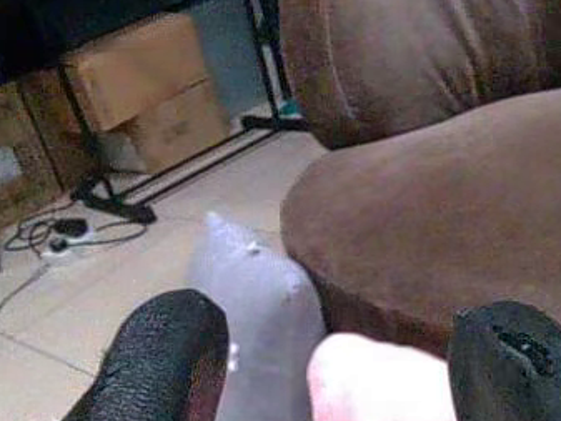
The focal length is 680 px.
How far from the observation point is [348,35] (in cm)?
83.5

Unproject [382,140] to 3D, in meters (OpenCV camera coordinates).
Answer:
(0.127, -0.085, 0.854)

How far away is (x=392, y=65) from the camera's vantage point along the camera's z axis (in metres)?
0.855

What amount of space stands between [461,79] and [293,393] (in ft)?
1.645

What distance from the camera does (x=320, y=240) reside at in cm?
67.4

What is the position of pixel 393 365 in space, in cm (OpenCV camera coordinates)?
(8.9, 12.3, 52.1)

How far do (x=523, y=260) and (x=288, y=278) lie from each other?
203 mm

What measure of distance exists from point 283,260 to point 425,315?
0.522ft

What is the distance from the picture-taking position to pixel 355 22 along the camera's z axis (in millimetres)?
835

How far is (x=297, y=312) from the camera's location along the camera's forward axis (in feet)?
1.967

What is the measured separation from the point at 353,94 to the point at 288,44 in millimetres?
103

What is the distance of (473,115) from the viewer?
86.2 cm

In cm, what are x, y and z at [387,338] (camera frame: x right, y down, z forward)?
(9.4, 11.5, 58.8)

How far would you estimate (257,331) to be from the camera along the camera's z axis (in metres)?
0.602

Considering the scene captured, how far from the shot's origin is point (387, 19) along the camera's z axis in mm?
848

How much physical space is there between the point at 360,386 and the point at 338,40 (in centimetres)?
46.3

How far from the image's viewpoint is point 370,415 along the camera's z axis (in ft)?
1.657
